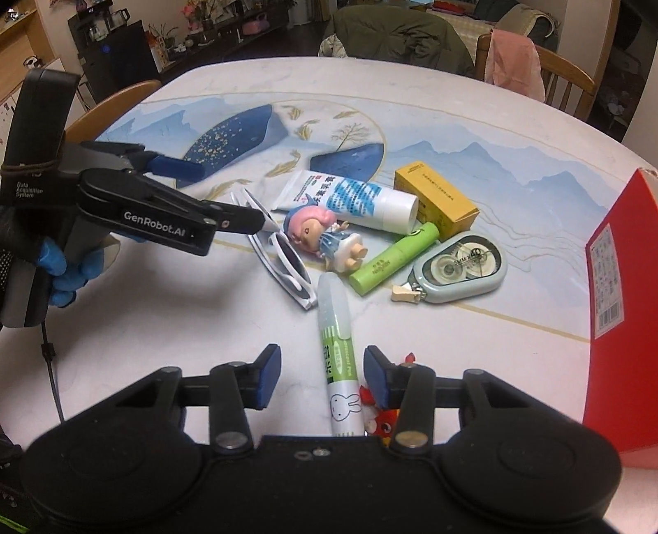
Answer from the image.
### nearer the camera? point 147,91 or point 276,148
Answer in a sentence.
Point 276,148 is closer to the camera.

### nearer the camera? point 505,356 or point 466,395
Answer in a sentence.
Point 466,395 is closer to the camera.

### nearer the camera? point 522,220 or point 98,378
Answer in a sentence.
Point 98,378 is closer to the camera.

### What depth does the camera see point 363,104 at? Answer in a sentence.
That's 36.2 cm.

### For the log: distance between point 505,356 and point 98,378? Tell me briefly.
Straight line: 31.3 cm.

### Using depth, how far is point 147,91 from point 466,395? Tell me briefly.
approx 81.0 cm

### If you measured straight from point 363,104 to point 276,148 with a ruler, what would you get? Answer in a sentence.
The distance is about 14.4 cm.

